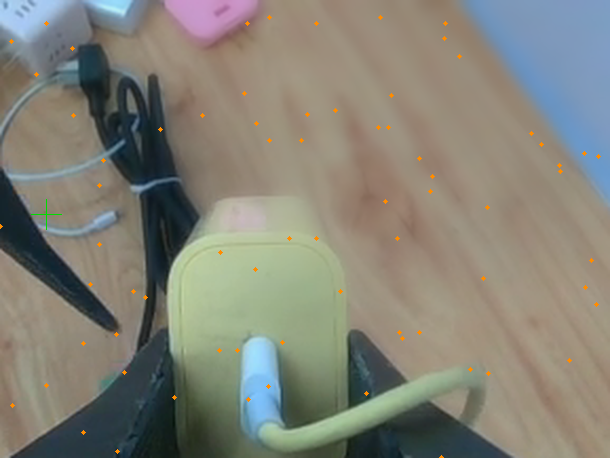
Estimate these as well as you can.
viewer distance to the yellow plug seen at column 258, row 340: 12.3 cm.
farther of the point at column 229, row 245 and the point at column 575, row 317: The point at column 575, row 317.
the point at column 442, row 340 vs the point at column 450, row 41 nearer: The point at column 442, row 340.
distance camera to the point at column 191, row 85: 63.1 cm.
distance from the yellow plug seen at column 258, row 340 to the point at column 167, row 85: 53.2 cm.
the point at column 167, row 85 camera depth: 63.0 cm.
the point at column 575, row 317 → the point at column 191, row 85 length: 32.8 cm.
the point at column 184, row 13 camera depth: 64.0 cm.
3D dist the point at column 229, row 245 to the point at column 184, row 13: 55.2 cm.
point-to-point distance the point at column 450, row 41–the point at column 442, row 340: 24.8 cm.
